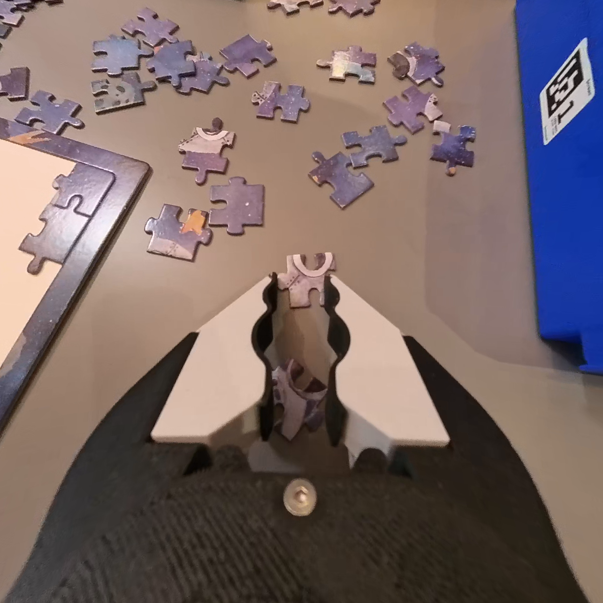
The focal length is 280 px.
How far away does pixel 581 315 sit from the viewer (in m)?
0.12

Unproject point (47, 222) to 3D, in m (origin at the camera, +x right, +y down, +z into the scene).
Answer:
(-0.148, -0.046, 0.164)

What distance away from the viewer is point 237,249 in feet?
0.53

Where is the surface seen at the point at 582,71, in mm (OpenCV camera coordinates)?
(143, -117, 143)

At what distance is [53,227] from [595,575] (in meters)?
0.32

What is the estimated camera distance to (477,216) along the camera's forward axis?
17.0cm

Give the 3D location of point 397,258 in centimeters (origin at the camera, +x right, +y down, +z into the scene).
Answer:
(5.6, -2.5, 16.3)

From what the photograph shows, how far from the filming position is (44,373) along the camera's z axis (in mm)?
142

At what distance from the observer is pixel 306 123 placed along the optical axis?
0.615 ft

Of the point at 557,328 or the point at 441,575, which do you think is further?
the point at 557,328

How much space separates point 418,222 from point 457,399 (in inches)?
4.90

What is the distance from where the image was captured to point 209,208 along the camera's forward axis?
0.17 metres

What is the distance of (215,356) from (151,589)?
5.1cm

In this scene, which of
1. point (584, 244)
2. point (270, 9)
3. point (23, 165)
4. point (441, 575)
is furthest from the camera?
point (270, 9)

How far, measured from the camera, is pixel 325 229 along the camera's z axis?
0.17 m

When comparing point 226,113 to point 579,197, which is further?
point 226,113

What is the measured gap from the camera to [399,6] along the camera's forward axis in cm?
21.8

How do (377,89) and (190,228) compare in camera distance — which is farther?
(377,89)

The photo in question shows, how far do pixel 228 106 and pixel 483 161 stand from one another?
0.17 metres

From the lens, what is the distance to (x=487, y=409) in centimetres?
14.1

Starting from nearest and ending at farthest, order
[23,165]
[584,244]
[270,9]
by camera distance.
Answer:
[584,244]
[23,165]
[270,9]

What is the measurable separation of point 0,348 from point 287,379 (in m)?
0.15

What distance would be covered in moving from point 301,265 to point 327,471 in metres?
0.11
